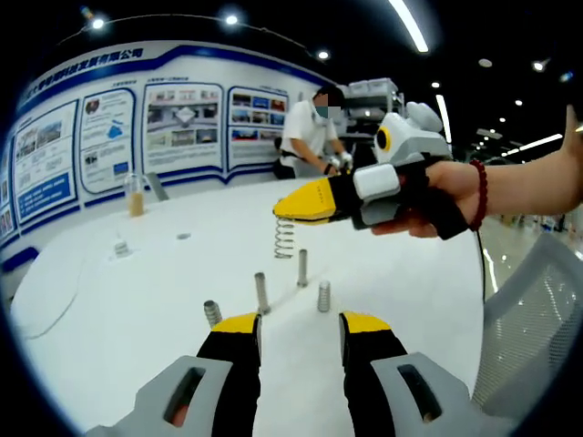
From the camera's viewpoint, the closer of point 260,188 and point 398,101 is point 260,188.
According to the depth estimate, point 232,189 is 1045 mm from the camera.
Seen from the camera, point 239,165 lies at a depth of 2293 mm.
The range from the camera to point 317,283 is 285 mm.
